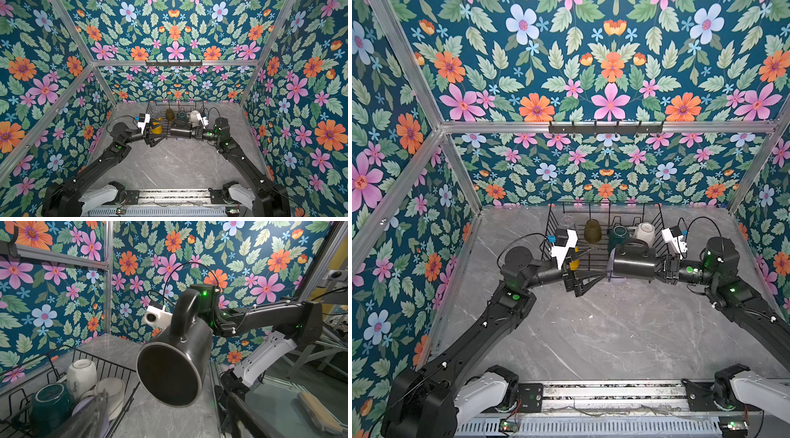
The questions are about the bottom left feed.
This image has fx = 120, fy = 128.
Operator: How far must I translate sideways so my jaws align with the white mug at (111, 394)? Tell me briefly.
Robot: Probably 15.0 cm to the left.
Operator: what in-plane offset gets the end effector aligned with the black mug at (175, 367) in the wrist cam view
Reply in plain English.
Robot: 0.9 cm to the right and 0.3 cm up to line up with the black mug at (175, 367).
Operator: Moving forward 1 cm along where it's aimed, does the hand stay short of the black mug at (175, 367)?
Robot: yes
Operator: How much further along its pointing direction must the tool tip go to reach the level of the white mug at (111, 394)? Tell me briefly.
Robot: The white mug at (111, 394): 16.6 cm.
